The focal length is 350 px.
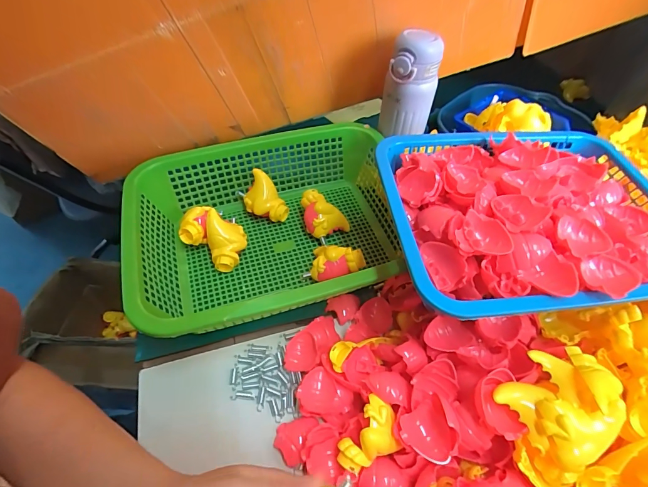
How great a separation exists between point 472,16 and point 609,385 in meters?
0.438

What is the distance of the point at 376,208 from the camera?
0.520 meters

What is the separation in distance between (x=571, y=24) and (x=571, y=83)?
0.338 metres

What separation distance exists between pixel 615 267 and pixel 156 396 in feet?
1.466

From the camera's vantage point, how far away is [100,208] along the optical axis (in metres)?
0.895

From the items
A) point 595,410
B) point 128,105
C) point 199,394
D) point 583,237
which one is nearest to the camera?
point 595,410

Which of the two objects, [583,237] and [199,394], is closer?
[583,237]

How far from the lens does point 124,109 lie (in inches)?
19.07

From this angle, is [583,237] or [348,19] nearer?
[583,237]

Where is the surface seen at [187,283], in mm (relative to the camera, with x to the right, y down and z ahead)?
(-175, 52, 451)

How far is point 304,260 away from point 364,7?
1.051 ft

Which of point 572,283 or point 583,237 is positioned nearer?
point 572,283

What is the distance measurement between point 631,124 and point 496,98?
0.582 feet

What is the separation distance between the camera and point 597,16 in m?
0.466

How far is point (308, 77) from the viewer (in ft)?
1.648

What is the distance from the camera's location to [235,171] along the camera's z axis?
19.98 inches

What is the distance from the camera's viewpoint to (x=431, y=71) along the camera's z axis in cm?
43.2

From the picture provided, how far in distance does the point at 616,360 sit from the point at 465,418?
16.4cm

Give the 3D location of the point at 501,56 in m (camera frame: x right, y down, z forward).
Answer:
(0.257, -0.270, 0.508)

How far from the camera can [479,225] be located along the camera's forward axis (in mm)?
307

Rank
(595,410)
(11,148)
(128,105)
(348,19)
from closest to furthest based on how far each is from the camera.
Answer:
(595,410) < (348,19) < (128,105) < (11,148)

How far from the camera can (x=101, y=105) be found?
477 millimetres

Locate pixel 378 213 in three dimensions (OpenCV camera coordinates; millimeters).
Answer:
(80, -45, 516)
